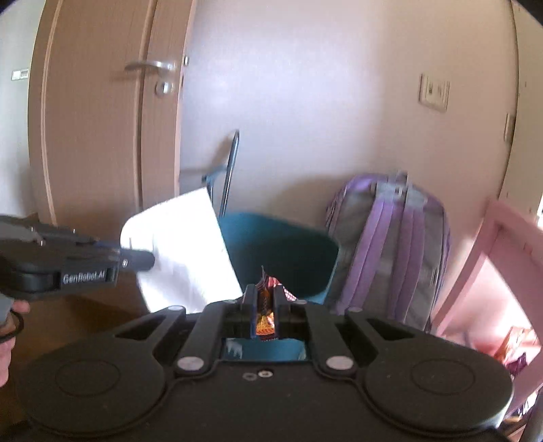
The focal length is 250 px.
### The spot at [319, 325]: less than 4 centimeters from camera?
Nope.

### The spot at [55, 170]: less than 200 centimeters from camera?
Yep.

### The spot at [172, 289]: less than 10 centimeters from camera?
Nope.

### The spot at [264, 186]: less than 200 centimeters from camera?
Yep.

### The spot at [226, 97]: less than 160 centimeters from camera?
Yep.

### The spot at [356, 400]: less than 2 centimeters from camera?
Nope.

